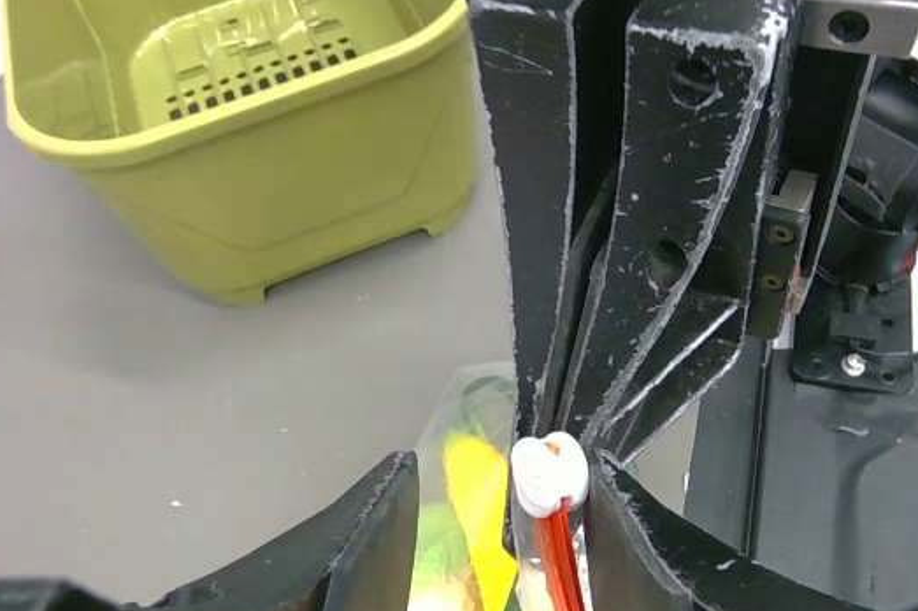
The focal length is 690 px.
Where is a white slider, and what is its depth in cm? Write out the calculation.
Position in the image: (548, 466)
Endpoints: (544, 438), (557, 510)
Size in pixels = sqrt((557 - 544)^2 + (510 - 438)^2) = 73 px
Actual size ≈ 1.6 cm
Depth = focal length * actual size / size in pixels = 690 * 1.6 / 73 = 15.1 cm
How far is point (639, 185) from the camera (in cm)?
12.1
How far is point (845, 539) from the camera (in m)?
0.373
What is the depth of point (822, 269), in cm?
43.4
